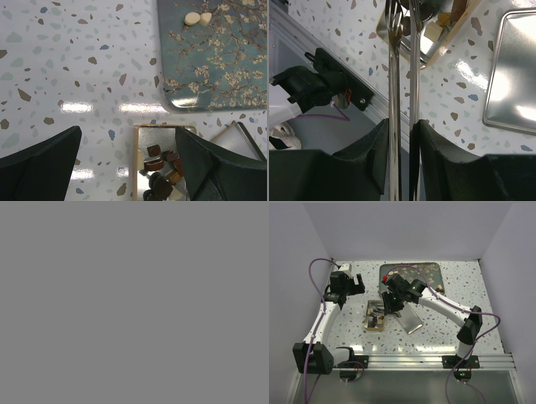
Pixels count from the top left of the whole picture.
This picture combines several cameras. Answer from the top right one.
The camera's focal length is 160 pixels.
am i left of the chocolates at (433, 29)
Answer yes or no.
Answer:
yes
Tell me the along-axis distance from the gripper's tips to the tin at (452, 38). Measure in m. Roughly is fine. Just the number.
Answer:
0.19
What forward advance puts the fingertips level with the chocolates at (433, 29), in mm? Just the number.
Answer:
185
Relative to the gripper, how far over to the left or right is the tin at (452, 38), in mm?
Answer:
82 right
